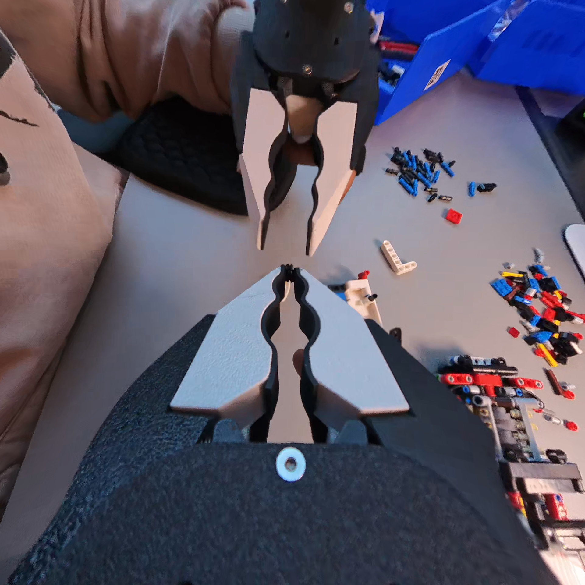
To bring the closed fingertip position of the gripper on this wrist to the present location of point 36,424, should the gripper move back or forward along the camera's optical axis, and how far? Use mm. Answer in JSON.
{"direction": "forward", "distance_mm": 22}

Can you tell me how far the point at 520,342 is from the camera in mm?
251

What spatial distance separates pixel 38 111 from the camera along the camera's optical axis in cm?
17.7

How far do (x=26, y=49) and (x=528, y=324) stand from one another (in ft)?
1.816

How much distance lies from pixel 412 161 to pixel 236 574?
1.313 ft

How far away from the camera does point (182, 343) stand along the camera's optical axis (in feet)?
0.273

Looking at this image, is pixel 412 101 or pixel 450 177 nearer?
pixel 450 177

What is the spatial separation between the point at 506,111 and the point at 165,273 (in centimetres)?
58.9

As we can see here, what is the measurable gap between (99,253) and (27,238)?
0.044 metres

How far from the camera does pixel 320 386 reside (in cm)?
6.9

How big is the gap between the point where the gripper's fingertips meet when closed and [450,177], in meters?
0.313

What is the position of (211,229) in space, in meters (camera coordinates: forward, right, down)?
(0.253, -0.084, -0.065)

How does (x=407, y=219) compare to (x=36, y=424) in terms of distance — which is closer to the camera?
(x=36, y=424)

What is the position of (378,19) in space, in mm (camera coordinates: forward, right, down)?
(430, 151, -478)

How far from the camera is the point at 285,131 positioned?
164 mm

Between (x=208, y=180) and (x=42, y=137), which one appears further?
(x=208, y=180)

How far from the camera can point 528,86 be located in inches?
17.87

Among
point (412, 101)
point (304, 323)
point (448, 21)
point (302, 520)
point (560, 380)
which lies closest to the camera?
point (302, 520)

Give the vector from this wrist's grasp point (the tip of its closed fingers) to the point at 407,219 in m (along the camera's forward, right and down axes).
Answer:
(0.142, 0.138, -0.073)

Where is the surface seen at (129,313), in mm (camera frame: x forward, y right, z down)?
(211, -140, 18)

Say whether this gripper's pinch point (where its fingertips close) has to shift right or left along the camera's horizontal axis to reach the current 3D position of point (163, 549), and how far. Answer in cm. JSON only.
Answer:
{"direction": "left", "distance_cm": 2.1}

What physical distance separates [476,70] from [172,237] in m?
0.585

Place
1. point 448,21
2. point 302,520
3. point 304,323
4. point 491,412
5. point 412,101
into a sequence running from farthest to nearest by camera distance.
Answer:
point 448,21 > point 412,101 > point 491,412 > point 304,323 > point 302,520

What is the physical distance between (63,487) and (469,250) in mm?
422

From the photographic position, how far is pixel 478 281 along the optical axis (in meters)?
0.273

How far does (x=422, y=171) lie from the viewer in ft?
1.059

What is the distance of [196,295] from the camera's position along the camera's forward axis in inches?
8.85
